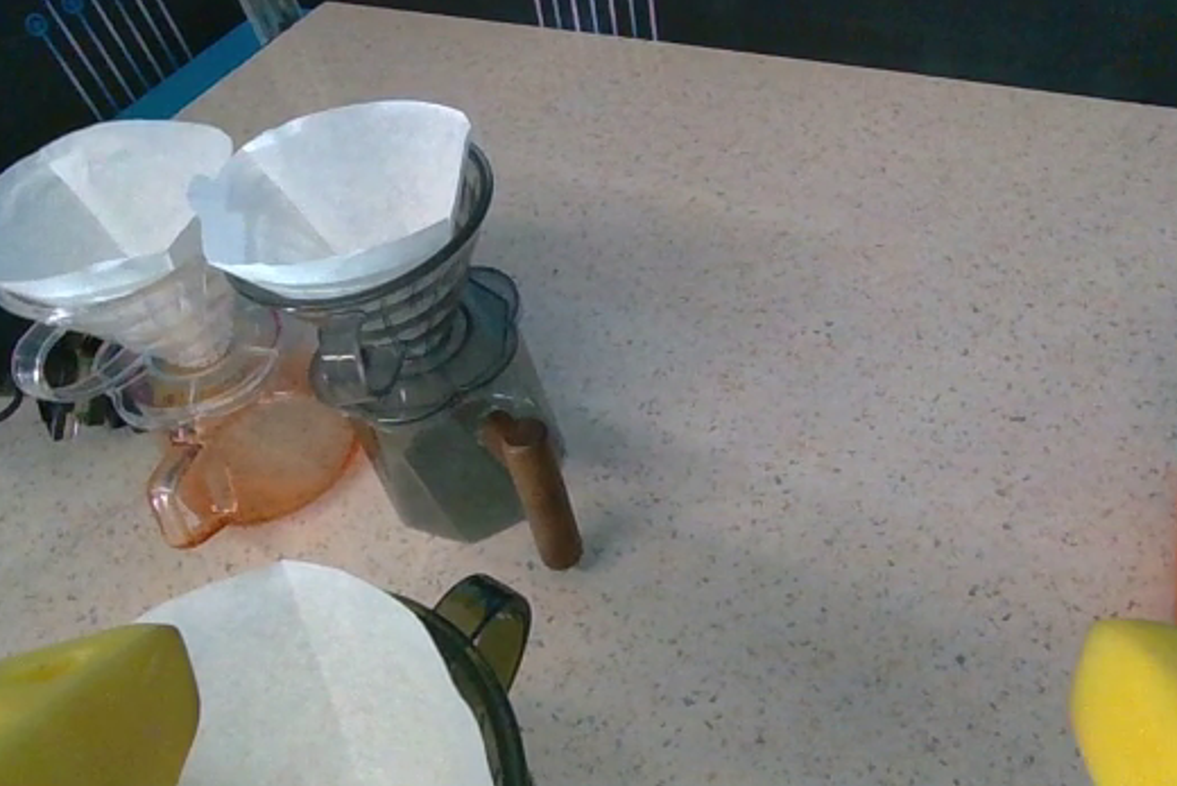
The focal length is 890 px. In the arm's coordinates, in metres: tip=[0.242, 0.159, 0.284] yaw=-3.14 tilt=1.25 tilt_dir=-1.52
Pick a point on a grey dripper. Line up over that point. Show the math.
Grey dripper: at (422, 399)
Going straight down, the gripper lands: below the picture
Error right in the picture ~ -0.105 m
Error up in the picture ~ 0.187 m
Picture right, in the arm's axes = (cos(yaw), sin(yaw)) = (cos(-3.14), sin(-3.14)) = (-1.000, -0.002)
Picture up, in the arm's axes = (-sin(yaw), cos(yaw)) = (0.002, -1.000)
Move = error right * picture right + error up * picture up = -0.105 * (-1.000, -0.002) + 0.187 * (0.002, -1.000) = (0.105, -0.187) m
New position = tip + move = (0.242, 0.159) + (0.105, -0.187) = (0.347, -0.028) m
Length of the move = sqrt(0.105**2 + (-0.187)**2) = 0.214 m
Lined up already (within 0.02 m)? 0.214 >= 0.02, so no
